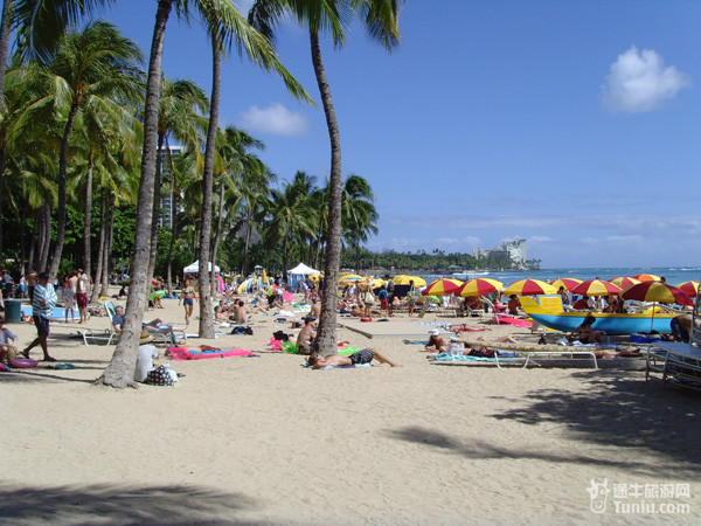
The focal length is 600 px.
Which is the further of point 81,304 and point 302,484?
point 81,304

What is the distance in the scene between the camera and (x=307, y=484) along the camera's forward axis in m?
4.73

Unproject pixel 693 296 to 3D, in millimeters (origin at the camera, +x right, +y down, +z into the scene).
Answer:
(9914, 963, 17203)

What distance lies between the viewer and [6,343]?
9156 millimetres

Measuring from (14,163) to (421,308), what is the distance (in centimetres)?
1804

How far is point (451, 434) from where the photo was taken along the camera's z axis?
6387mm

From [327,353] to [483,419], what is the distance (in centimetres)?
451

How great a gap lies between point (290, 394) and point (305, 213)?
40.8 metres

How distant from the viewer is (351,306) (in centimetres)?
2656

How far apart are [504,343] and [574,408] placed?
508 cm

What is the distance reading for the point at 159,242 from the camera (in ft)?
194

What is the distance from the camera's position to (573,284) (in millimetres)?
24359

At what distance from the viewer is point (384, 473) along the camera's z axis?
16.6 feet

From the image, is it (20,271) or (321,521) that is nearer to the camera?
(321,521)

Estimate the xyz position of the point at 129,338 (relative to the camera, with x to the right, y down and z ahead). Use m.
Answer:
(-2.97, 1.01, 7.97)

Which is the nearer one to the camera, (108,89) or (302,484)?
(302,484)

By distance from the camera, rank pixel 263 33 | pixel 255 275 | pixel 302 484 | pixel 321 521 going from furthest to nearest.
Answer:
pixel 255 275 > pixel 263 33 > pixel 302 484 > pixel 321 521

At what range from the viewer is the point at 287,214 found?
47.2 meters

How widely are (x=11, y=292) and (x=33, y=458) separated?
79.7ft

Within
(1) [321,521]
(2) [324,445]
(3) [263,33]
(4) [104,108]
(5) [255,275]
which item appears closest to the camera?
(1) [321,521]

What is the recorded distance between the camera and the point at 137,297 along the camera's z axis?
8031 mm

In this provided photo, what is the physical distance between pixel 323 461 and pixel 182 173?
29323mm

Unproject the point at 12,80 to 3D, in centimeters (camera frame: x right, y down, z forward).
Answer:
(-818, -442, 1438)
